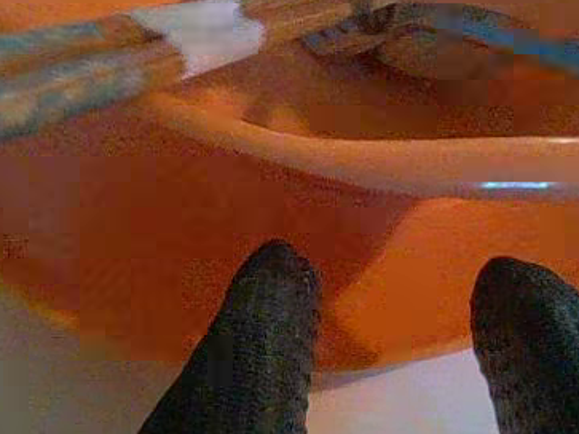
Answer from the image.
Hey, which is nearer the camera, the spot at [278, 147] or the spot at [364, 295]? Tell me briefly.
The spot at [278, 147], by the look of it.
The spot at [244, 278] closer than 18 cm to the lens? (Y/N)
Y
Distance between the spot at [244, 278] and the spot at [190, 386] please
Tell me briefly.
Close to 2.1 cm.
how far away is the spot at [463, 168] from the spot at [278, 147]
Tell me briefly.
Around 2.3 cm, point to point.
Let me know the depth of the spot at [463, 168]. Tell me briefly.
Looks like 7.8 cm.
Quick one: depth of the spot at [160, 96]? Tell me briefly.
Its depth is about 8.1 cm.
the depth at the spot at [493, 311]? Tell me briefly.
The spot at [493, 311] sits about 8.6 cm away.
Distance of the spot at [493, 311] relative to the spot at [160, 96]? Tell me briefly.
About 5.2 cm apart.
